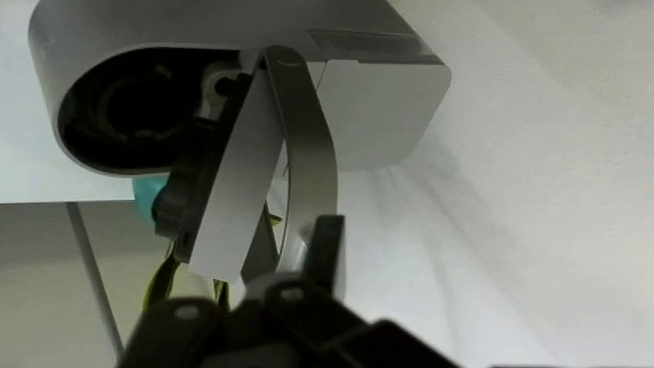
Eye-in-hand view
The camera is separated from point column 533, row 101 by 67.8 centimeters.
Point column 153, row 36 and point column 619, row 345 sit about 54.2 centimeters from each other.
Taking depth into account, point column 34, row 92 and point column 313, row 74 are 40.6 centimeters apart.
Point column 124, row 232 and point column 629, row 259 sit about 93.9 centimeters from each other.
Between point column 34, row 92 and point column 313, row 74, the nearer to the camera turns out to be point column 313, row 74.
